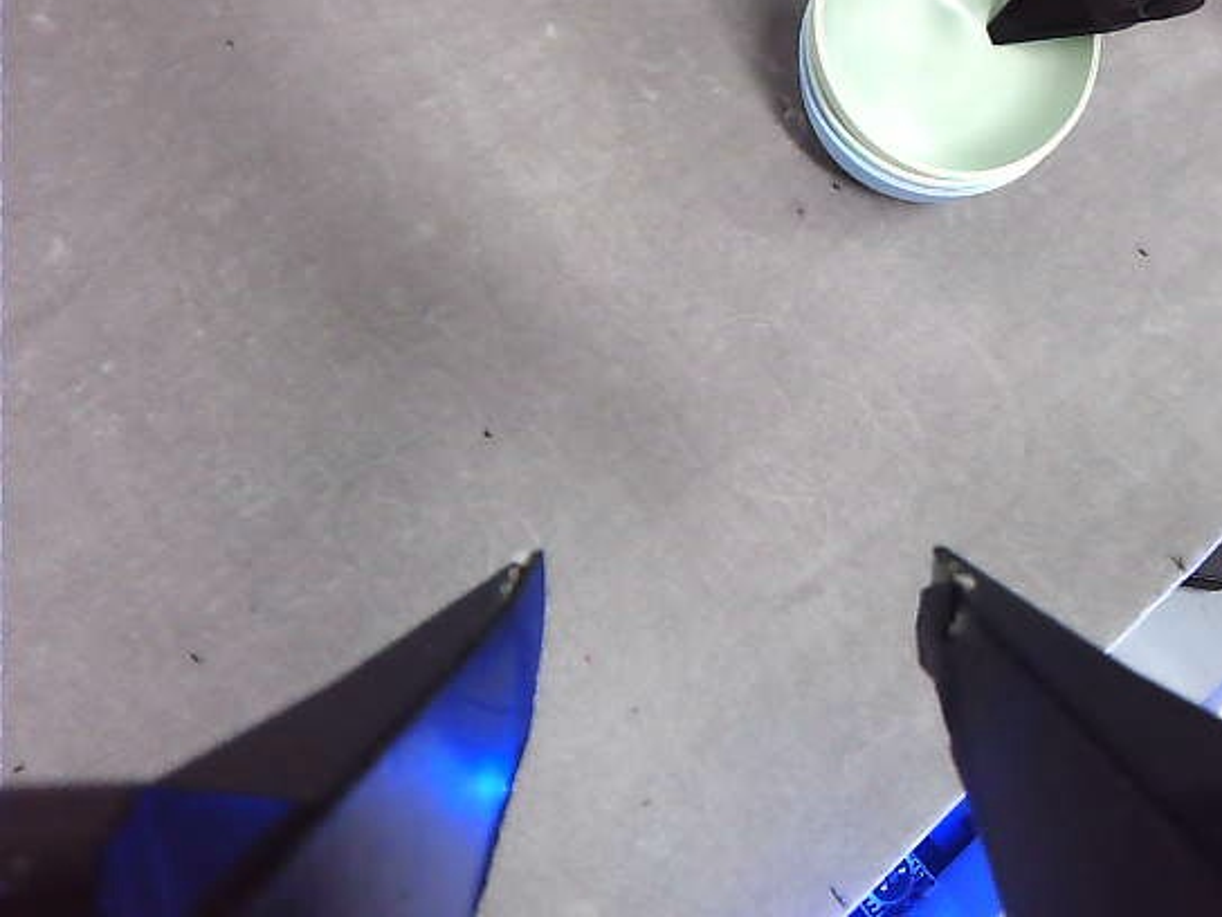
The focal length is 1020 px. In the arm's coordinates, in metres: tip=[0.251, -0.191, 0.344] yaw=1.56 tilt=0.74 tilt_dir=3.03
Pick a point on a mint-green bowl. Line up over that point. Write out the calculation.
Mint-green bowl: pixel (951, 106)
Going straight down, the gripper lands at: (663, 742)
Error right in the image: about 0.135 m
Error up in the image: about 0.299 m
Image right, in the arm's axes = (cos(yaw), sin(yaw)) = (cos(1.56), sin(1.56)) = (0.011, 1.000)
Image up, in the arm's axes = (-sin(yaw), cos(yaw)) = (-1.000, 0.011)
Move = error right * image right + error up * image up = 0.135 * (0.011, 1.000) + 0.299 * (-1.000, 0.011) = (-0.298, 0.138) m
New position = tip + move = (0.251, -0.191) + (-0.298, 0.138) = (-0.047, -0.053) m
Distance to move = sqrt((-0.298)^2 + 0.138^2) = 0.328 m
Already lined up (within 0.02 m)? 0.328 >= 0.02, so no
